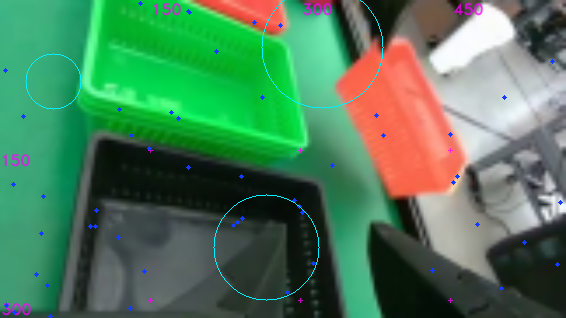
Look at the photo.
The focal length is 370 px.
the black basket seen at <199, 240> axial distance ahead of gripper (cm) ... 13
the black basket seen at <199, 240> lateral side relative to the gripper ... left
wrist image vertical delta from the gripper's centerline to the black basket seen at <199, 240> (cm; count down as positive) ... 8
